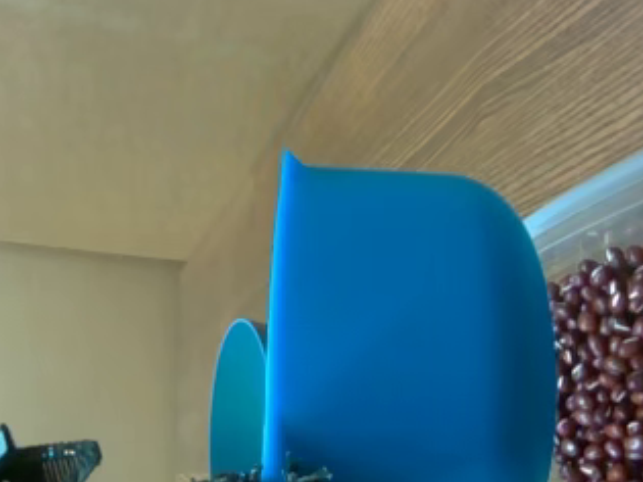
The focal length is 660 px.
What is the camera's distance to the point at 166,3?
54.8cm

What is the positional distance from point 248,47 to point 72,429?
0.809 metres

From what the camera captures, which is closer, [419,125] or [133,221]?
[419,125]

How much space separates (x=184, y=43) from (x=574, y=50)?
1.241 feet

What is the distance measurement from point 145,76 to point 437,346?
1.988 feet

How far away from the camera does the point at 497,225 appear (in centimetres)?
11.5

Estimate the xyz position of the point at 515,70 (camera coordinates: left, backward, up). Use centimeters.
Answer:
(-10.3, -36.5, 9.1)

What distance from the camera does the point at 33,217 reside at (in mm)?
1017

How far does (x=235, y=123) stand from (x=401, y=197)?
2.122 ft

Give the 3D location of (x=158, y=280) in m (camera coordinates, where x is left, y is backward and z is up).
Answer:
(0.311, -1.238, -0.075)

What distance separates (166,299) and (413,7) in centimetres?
88.5

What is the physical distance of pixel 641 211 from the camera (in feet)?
0.675

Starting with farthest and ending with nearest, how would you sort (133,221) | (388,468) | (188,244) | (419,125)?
(188,244), (133,221), (419,125), (388,468)

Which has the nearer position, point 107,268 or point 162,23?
point 162,23

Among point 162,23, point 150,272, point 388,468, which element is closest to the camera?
point 388,468

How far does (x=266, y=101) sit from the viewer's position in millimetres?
700

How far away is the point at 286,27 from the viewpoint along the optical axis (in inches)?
22.91

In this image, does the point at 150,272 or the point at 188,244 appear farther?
the point at 150,272

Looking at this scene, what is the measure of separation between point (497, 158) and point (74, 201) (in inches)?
29.21

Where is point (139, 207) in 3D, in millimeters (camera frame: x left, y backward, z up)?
(272, -976, 50)

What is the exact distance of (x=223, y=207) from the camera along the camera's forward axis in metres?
0.951

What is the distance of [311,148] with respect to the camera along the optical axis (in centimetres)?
64.5

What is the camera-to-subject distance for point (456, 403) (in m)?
0.101
